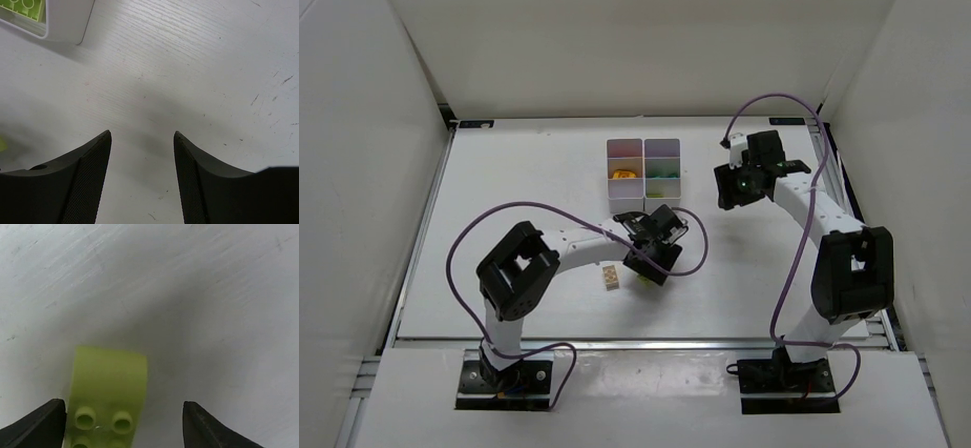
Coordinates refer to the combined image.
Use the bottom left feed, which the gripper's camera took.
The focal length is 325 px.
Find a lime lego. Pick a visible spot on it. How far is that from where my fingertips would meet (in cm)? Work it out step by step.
Where the fingertips would meet: pixel (122, 408), depth ≈ 14.9 cm
Lime lego: pixel (105, 387), depth ≈ 13.0 cm
Forward = object depth - fingertip depth = 13.0 - 14.9 = -1.9 cm
Right of the fingertips ≈ -0.6 cm
Down from the fingertips ≈ -1.1 cm
Straight-line distance = sqrt(forward^2 + right^2 + down^2) = sqrt((-1.9)^2 + (-0.6)^2 + (-1.1)^2) = 2.3 cm
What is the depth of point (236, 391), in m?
0.163
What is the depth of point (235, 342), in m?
0.148
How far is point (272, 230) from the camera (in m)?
0.125
